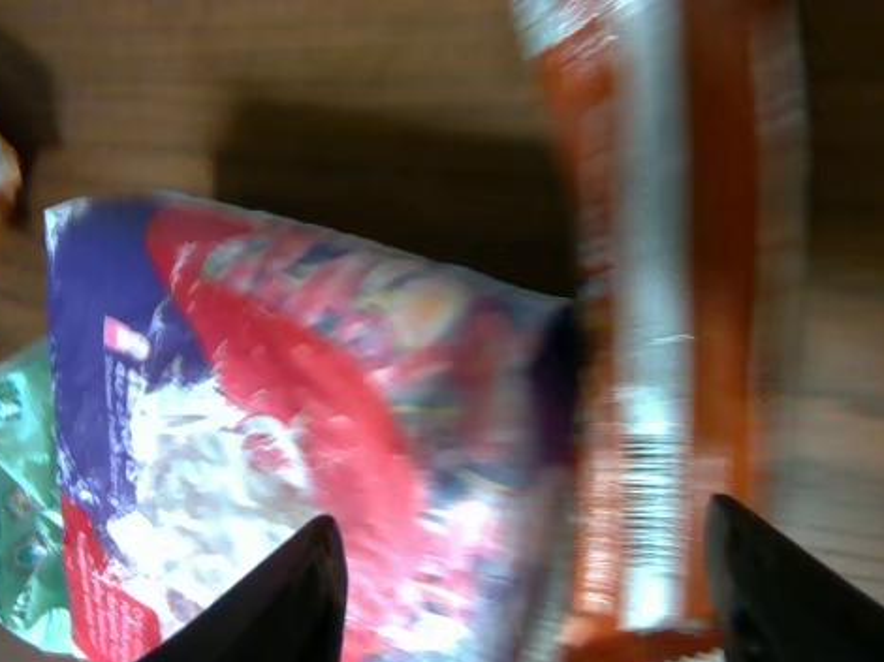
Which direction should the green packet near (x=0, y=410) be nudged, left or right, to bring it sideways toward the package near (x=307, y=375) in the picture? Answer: right
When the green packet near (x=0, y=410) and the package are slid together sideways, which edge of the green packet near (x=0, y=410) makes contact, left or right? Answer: right
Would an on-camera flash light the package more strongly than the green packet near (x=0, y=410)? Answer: yes
